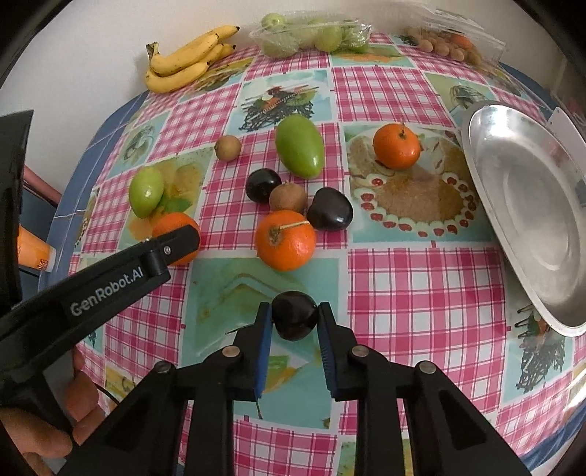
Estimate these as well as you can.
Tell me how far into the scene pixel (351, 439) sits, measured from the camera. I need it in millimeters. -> The depth is 99 millimeters.
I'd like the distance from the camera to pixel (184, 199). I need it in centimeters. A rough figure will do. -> Depth: 19 centimeters.
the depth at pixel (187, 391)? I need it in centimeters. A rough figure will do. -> Maybe 6 centimeters.
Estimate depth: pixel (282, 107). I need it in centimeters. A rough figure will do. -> Pixel (282, 107) sits about 20 centimeters away.
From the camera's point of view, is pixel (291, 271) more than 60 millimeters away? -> yes
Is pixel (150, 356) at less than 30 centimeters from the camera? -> yes
